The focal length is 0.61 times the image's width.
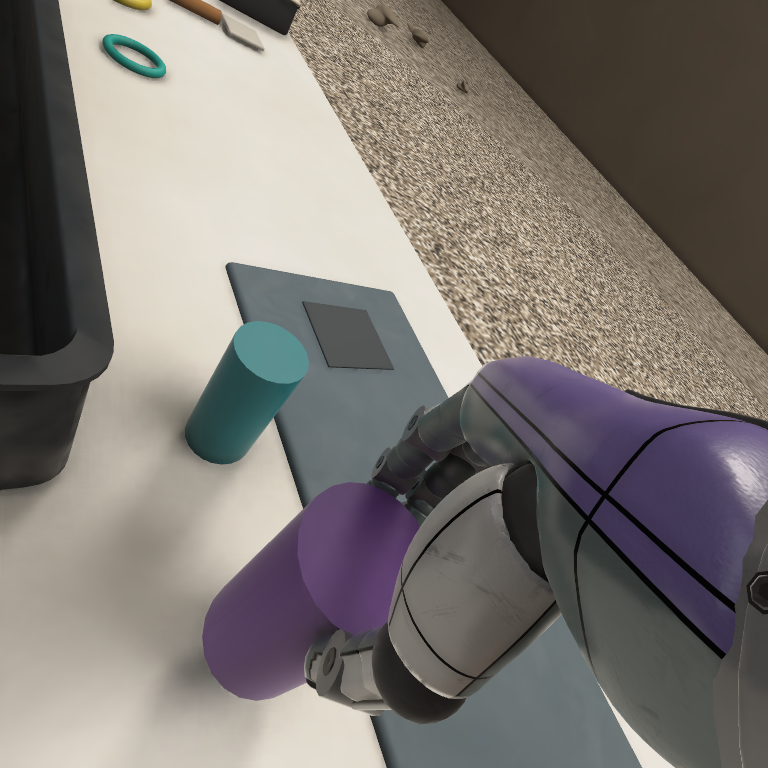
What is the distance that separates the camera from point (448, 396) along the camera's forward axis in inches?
19.62

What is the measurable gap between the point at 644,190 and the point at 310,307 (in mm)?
2408

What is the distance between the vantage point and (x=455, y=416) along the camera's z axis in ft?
0.499

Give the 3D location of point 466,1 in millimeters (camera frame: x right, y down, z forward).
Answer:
(533, -2472, 3116)

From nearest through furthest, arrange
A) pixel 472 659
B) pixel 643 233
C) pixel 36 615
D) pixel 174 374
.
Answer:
pixel 472 659 → pixel 36 615 → pixel 174 374 → pixel 643 233

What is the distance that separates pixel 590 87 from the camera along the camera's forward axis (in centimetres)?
249.0

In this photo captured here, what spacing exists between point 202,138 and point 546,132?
7.030 feet

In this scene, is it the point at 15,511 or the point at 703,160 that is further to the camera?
the point at 703,160

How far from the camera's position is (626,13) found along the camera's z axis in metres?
2.357

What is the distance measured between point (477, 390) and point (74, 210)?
0.730ft

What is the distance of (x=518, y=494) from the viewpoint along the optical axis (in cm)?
8.6

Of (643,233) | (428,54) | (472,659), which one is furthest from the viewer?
(643,233)

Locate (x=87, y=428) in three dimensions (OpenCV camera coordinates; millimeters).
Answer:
(-170, 26, 277)

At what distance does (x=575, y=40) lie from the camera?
2554mm

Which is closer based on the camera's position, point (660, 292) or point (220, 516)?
point (220, 516)

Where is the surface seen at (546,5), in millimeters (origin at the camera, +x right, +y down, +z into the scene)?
(904, -2107, 2684)

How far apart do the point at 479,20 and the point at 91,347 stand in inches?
145.96

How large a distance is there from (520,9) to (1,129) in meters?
3.335

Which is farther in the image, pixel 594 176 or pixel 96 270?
pixel 594 176

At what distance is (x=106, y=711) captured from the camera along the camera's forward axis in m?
0.210

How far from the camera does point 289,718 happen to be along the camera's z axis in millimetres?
247

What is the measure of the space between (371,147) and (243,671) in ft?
2.698

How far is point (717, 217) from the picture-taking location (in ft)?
6.767
